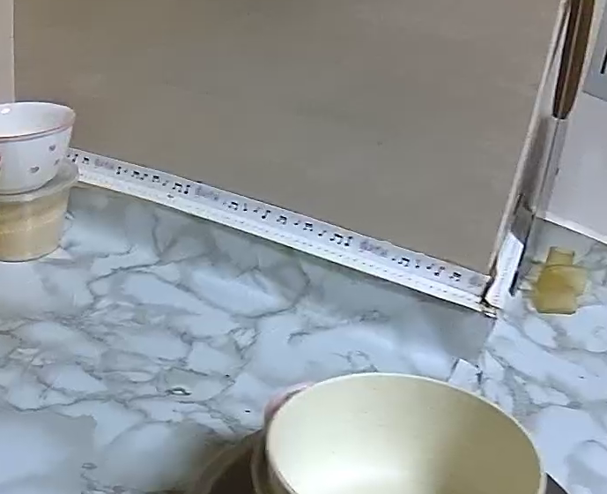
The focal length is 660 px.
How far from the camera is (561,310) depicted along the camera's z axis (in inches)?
24.47

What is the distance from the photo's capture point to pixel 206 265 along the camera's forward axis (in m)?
0.579

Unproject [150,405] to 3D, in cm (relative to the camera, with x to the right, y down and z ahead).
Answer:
(-10.2, 10.3, 41.9)

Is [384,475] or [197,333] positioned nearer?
[384,475]

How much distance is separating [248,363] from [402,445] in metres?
0.202

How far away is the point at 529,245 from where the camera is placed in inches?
25.29

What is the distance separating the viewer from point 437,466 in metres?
0.287

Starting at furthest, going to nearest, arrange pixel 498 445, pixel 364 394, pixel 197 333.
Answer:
pixel 197 333 → pixel 364 394 → pixel 498 445

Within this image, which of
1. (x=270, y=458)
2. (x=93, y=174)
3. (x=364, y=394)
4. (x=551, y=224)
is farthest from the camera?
(x=551, y=224)

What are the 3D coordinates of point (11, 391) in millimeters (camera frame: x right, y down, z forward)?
(-199, 92, 410)

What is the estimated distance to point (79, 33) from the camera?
557mm

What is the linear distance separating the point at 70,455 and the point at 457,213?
0.320 meters

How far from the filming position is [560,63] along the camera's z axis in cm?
53.0

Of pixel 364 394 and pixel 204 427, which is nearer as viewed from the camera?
pixel 364 394

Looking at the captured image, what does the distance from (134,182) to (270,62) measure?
17.8cm

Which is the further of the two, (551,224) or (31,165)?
(551,224)

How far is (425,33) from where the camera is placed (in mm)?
442

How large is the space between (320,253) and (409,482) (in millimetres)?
262

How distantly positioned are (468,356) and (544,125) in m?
0.220

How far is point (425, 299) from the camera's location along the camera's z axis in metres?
0.505

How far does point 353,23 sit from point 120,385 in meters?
0.304

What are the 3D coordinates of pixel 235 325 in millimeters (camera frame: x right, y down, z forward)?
(-53, 62, 514)

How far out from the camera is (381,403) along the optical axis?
0.293m
